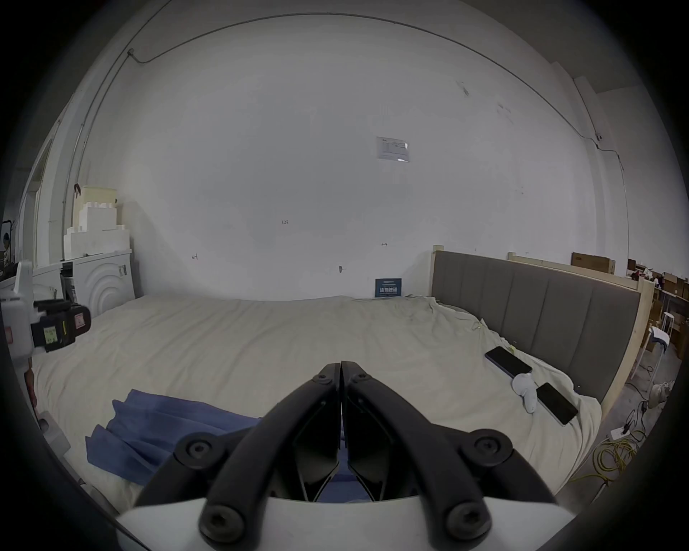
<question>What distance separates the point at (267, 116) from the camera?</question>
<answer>101 cm.</answer>
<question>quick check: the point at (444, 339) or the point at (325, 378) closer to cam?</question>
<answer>The point at (325, 378).</answer>
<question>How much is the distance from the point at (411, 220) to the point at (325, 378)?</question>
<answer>129 cm.</answer>
